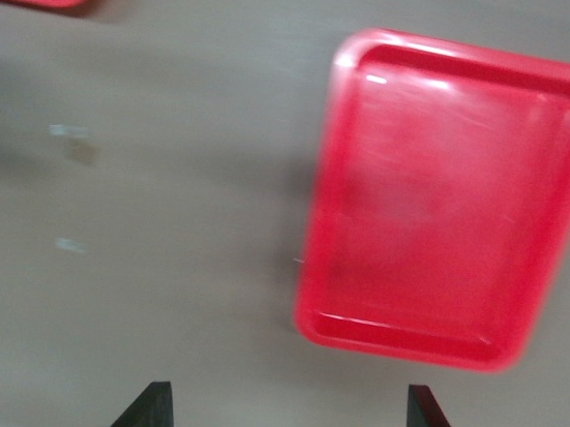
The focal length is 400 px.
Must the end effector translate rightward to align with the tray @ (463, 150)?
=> Yes
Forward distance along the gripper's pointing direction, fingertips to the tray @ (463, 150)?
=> About 0.264 m
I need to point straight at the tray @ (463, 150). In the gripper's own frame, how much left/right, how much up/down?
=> Right 0.162 m / up 0.131 m
